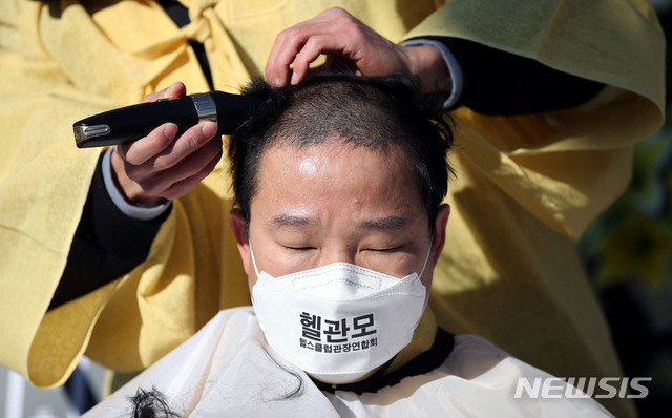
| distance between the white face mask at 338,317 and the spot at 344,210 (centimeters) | 9.4 |
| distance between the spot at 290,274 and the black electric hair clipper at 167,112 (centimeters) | 17.8 |
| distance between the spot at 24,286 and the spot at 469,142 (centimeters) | 46.5 |
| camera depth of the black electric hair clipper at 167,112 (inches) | 38.7 |
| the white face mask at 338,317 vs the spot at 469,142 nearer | white face mask at 338,317 |
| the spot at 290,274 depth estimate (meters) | 1.026 |
